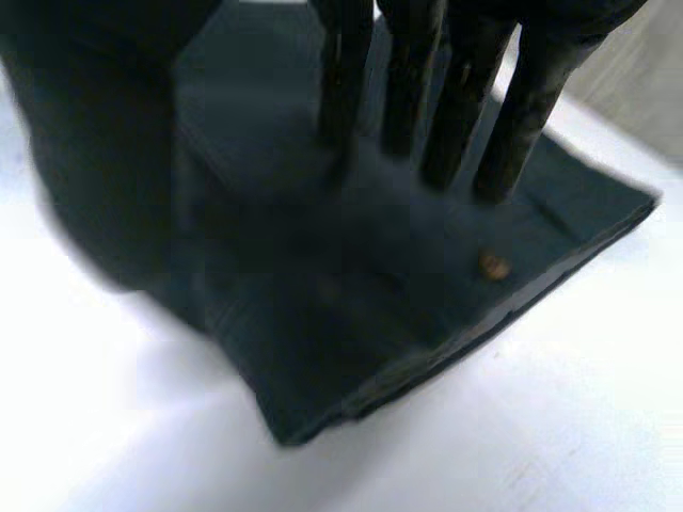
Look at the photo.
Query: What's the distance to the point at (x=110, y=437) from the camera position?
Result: Roughly 13.5 cm.
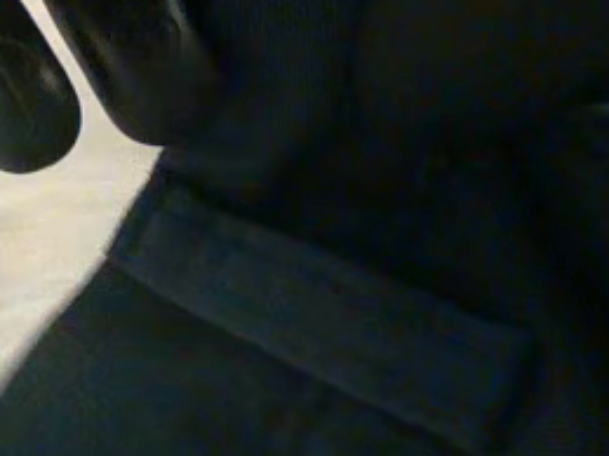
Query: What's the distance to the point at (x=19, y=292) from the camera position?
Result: Roughly 53.1 cm.
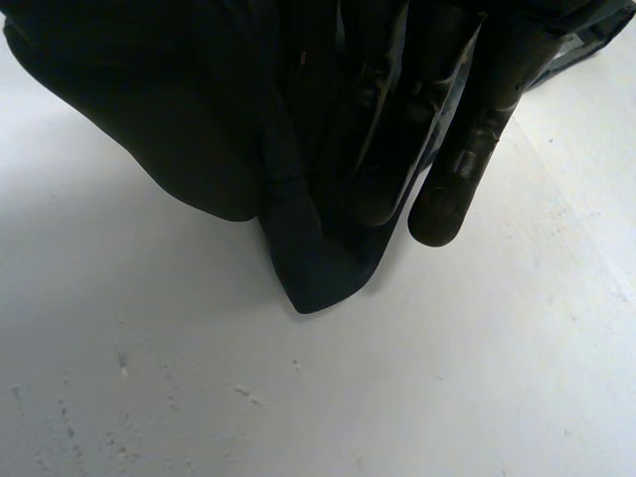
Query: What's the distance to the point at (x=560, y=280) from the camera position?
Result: Roughly 18.3 cm.
